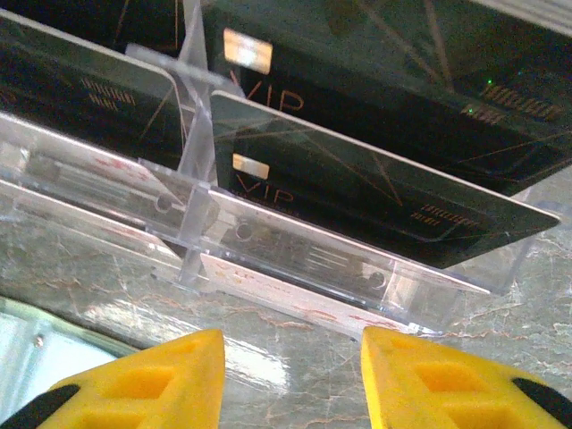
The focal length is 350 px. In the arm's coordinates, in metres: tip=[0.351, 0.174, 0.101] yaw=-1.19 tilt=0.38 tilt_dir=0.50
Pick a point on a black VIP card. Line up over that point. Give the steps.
Black VIP card: pixel (282, 163)
Spot straight below the gripper: (295, 292)
Error right in the image ≈ -0.002 m
Error up in the image ≈ 0.048 m
Image right, in the arm's axes = (cos(yaw), sin(yaw)) = (cos(-1.19), sin(-1.19)) = (0.372, -0.928)
Image up, in the arm's axes = (-sin(yaw), cos(yaw)) = (0.928, 0.372)
Move = error right * image right + error up * image up = -0.002 * (0.372, -0.928) + 0.048 * (0.928, 0.372) = (0.044, 0.020) m
Target = tip + move = (0.351, 0.174) + (0.044, 0.020) = (0.395, 0.194) m
Distance to move = sqrt(0.044^2 + 0.020^2) = 0.048 m
Already lined up (within 0.02 m)? 0.048 >= 0.02, so no
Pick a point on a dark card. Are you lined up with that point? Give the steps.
Dark card: pixel (453, 85)
Spot straight below the gripper: (295, 292)
Error right in the image ≈ 0.033 m
Error up in the image ≈ 0.062 m
Image right, in the arm's axes = (cos(yaw), sin(yaw)) = (cos(-1.19), sin(-1.19)) = (0.372, -0.928)
Image up, in the arm's axes = (-sin(yaw), cos(yaw)) = (0.928, 0.372)
Move = error right * image right + error up * image up = 0.033 * (0.372, -0.928) + 0.062 * (0.928, 0.372) = (0.070, -0.008) m
Target = tip + move = (0.351, 0.174) + (0.070, -0.008) = (0.421, 0.166) m
Distance to move = sqrt(0.070^2 + (-0.008)^2) = 0.070 m
Lined up (within 0.02 m)? 0.070 >= 0.02, so no
